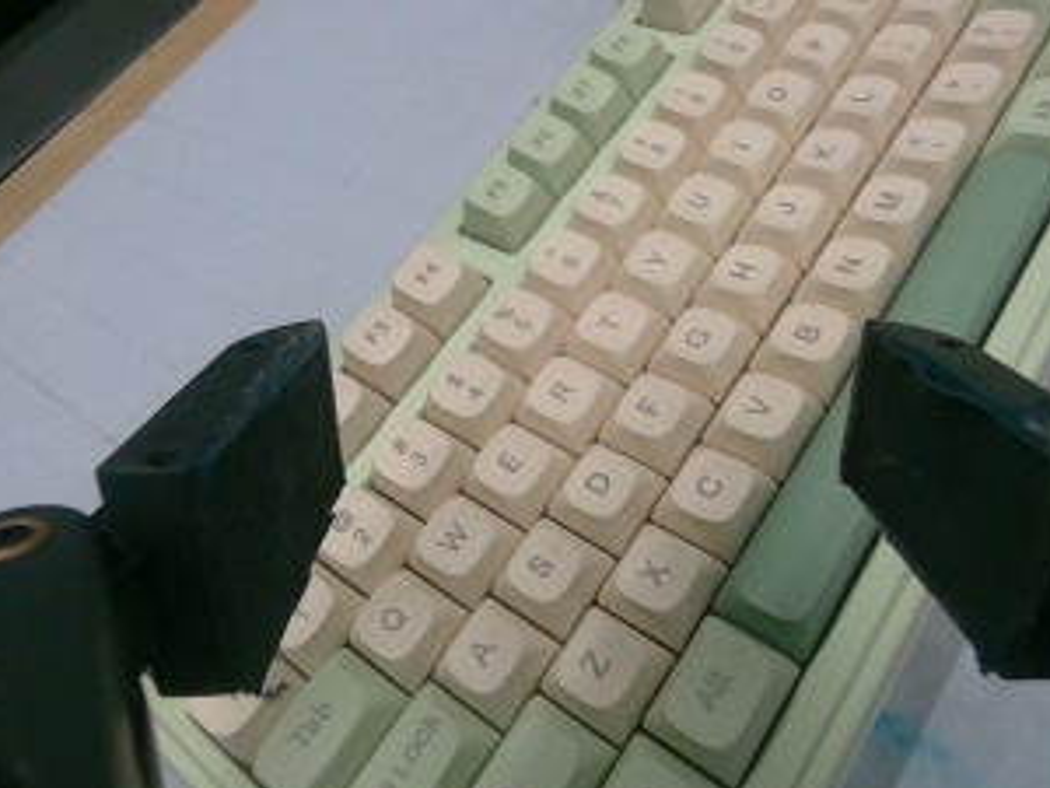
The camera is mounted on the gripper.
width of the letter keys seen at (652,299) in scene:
1.7 centimetres
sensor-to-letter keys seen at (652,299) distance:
16.8 centimetres
